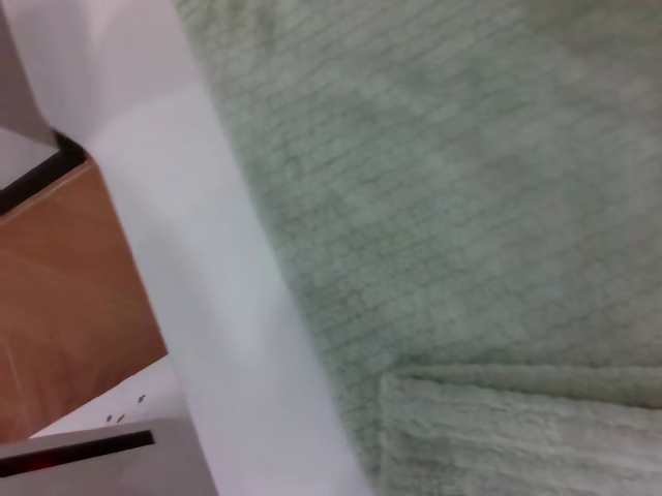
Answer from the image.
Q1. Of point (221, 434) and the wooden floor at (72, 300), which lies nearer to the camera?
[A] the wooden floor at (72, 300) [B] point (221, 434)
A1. [B]

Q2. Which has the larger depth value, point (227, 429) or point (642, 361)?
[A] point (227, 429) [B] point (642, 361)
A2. [A]

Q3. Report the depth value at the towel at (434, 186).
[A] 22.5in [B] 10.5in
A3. [B]

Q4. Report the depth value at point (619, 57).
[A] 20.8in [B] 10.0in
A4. [B]

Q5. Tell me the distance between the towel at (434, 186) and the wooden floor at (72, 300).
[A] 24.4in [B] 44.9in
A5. [B]

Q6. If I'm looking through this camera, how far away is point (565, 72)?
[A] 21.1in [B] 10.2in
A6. [B]

